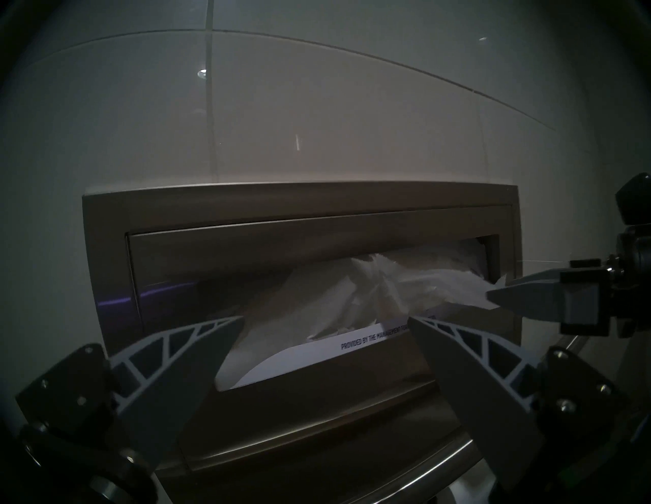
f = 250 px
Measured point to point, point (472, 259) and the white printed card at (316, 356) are 232 mm apart.
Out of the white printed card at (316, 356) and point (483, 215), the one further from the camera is point (483, 215).
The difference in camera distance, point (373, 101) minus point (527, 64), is -143 mm.
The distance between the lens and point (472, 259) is 301 mm.
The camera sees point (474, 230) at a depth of 255 mm.
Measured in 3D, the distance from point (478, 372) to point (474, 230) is 231 mm.
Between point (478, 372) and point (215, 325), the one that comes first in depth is point (478, 372).
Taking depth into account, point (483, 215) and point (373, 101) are 170 mm apart.
